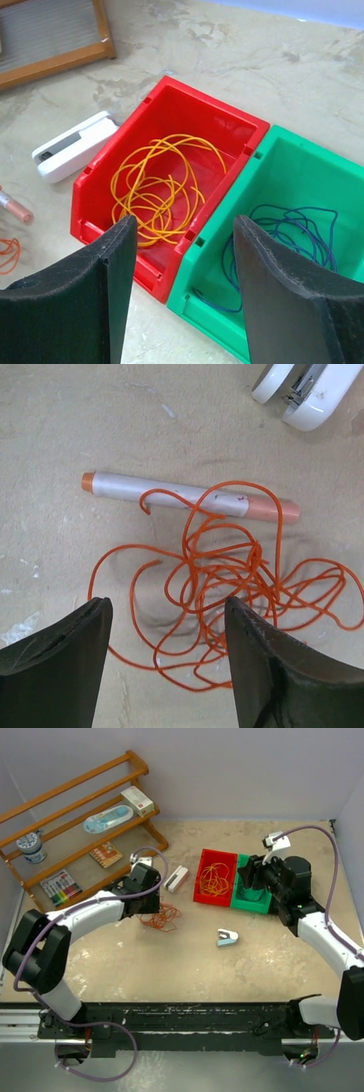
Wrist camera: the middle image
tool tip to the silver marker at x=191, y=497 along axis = 62 millimeters.
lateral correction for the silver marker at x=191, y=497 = Right.
